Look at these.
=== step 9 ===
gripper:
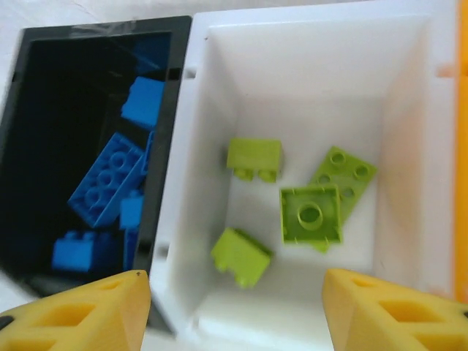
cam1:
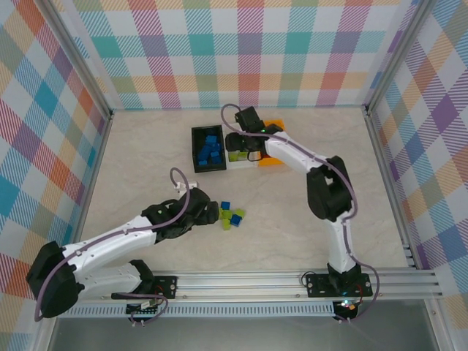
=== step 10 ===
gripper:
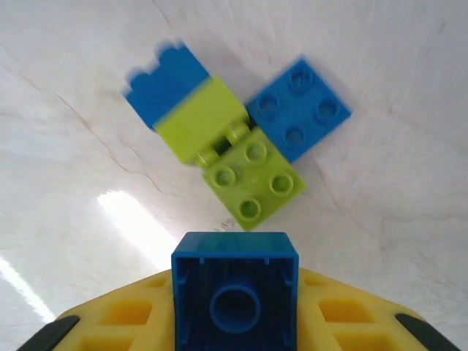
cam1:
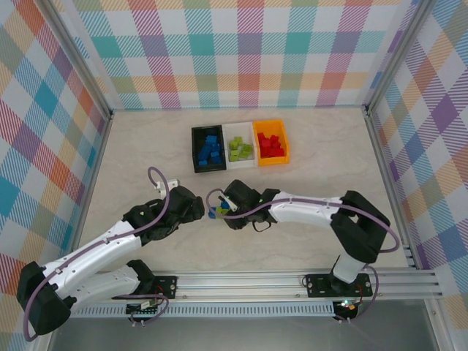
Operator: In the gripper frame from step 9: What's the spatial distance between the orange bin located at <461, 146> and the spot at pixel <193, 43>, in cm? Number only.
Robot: 12.9
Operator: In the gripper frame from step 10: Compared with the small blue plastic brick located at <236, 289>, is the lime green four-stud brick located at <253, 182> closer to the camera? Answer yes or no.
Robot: No
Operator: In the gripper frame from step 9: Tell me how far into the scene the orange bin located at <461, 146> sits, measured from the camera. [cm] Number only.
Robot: 10.9
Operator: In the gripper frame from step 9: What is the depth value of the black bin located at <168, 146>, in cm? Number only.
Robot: 14.2
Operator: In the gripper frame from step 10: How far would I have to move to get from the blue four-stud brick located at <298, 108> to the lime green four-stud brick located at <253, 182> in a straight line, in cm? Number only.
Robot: 3.5
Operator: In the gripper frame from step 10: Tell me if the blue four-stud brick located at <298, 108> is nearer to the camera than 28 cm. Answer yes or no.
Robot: Yes
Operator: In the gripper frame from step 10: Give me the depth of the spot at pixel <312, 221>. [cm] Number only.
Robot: 13.2
